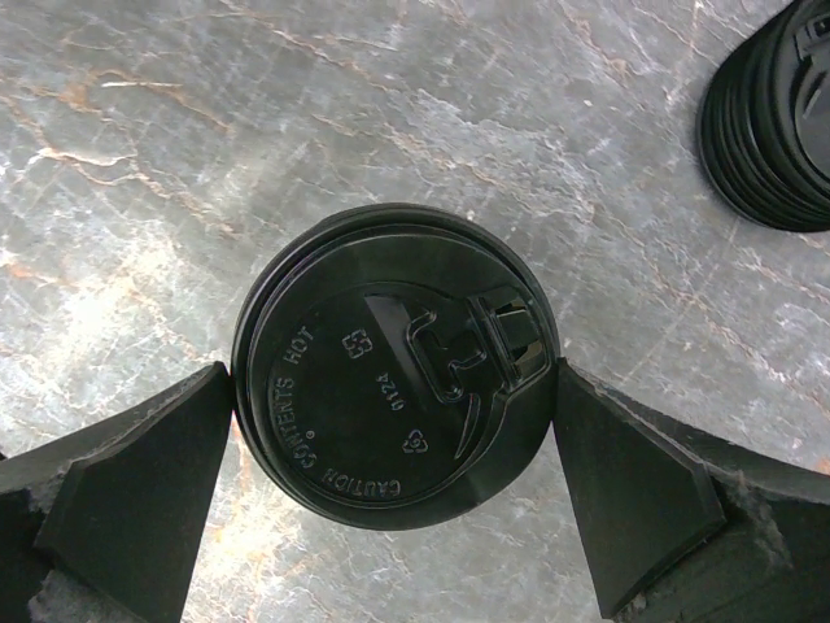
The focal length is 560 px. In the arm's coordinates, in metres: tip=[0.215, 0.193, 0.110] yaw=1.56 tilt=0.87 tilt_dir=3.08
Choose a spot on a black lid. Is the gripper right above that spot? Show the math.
Black lid: at (396, 343)
Spot straight below the gripper: (389, 376)
Gap right in the picture ≈ 0.002 m
Gap up in the picture ≈ 0.009 m
Picture right, in the arm's axes = (cos(yaw), sin(yaw)) = (cos(1.56), sin(1.56)) = (0.011, 1.000)
Picture up, in the arm's axes = (-sin(yaw), cos(yaw)) = (-1.000, 0.011)
Move = gap right · picture right + gap up · picture up = 0.002 · (0.011, 1.000) + 0.009 · (-1.000, 0.011) = (-0.009, 0.002) m
New position = tip + move = (0.215, 0.193) + (-0.009, 0.002) = (0.206, 0.195) m
Length of the move = √((-0.009)² + 0.002²) = 0.009 m
Lined up (within 0.02 m)? 0.009 < 0.02, so yes
